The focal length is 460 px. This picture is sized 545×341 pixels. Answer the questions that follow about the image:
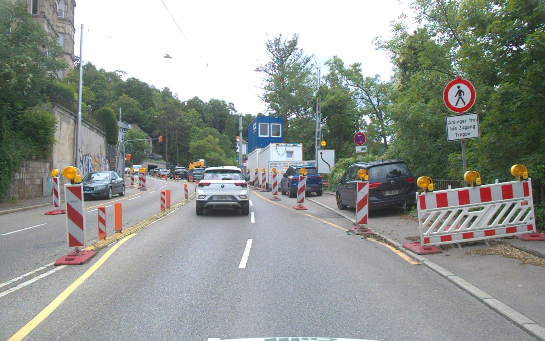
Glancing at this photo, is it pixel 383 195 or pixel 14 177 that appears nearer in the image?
pixel 383 195

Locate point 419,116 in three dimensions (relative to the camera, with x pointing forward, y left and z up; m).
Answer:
(15.24, -4.74, 1.64)

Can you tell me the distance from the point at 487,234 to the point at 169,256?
5754 millimetres

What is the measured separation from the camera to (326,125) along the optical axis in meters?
42.7

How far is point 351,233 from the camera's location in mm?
11245

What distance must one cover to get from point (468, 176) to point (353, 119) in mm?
28455

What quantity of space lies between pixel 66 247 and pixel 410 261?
6.69m

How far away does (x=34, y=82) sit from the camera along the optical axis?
1995 centimetres

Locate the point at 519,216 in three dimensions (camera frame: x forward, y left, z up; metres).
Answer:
(9.45, -5.01, -0.96)

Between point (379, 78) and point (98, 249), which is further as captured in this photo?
point (379, 78)

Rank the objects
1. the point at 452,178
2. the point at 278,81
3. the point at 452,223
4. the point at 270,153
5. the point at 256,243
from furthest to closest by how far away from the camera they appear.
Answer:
the point at 278,81 → the point at 270,153 → the point at 452,178 → the point at 452,223 → the point at 256,243

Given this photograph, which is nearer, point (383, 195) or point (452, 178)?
point (383, 195)

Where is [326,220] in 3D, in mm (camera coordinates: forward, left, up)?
(13989, -1517, -1522)

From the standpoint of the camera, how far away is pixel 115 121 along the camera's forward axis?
55.3 m

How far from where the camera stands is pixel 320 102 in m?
36.7

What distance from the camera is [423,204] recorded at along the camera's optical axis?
8.44 metres

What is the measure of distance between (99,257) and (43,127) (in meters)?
17.4

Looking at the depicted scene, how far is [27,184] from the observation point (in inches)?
865

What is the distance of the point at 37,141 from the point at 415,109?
60.5 feet

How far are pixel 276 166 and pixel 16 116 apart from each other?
16.0m

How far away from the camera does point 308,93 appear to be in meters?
39.0

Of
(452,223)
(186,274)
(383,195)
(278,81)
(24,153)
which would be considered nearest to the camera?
(186,274)

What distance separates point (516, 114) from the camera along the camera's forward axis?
33.5 ft
